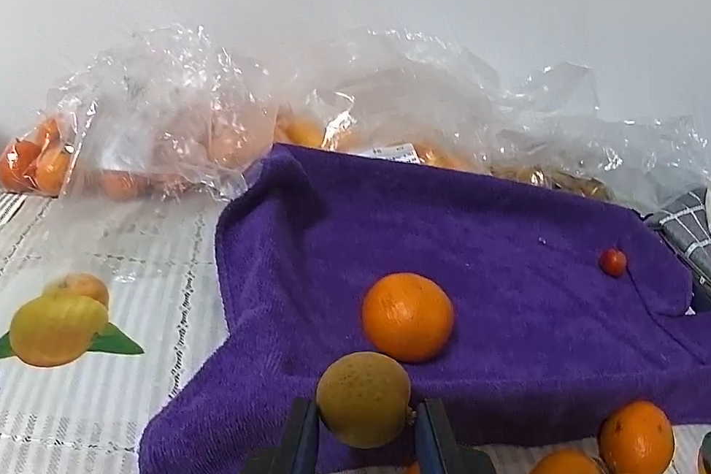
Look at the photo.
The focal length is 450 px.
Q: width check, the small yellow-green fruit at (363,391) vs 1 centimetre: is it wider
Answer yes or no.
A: Yes
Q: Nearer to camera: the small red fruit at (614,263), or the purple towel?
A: The purple towel
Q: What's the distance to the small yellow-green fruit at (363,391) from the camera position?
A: 11.7 centimetres
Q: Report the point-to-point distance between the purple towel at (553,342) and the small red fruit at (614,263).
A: 12.7 centimetres
